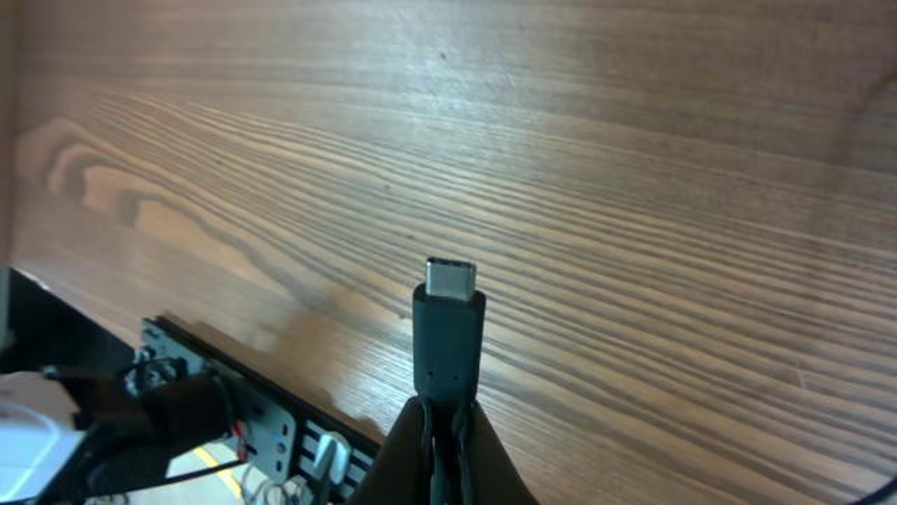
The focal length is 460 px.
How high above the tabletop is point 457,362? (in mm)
Approx. 209 mm.
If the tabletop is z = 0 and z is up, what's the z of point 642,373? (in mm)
Approx. 0 mm.
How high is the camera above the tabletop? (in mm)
Approx. 286 mm.
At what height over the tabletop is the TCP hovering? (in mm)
Approx. 205 mm.
